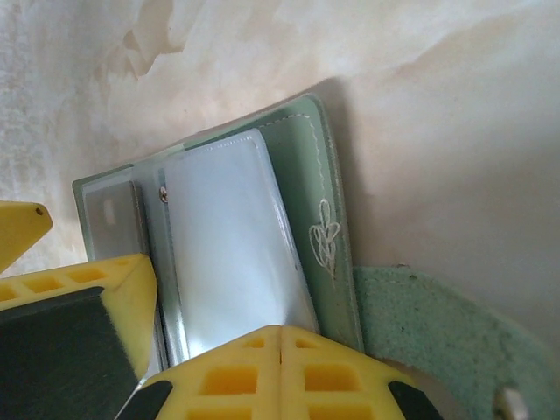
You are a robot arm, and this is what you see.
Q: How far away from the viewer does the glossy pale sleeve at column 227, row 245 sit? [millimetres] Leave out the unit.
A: 106
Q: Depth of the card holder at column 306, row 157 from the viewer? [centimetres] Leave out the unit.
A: 8.5
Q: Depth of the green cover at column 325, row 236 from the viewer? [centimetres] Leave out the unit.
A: 8.4
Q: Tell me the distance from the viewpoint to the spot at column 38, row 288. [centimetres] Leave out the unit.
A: 9.5
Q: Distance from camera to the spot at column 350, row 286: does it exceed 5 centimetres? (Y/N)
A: Y
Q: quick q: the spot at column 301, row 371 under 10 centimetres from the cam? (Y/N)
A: Y
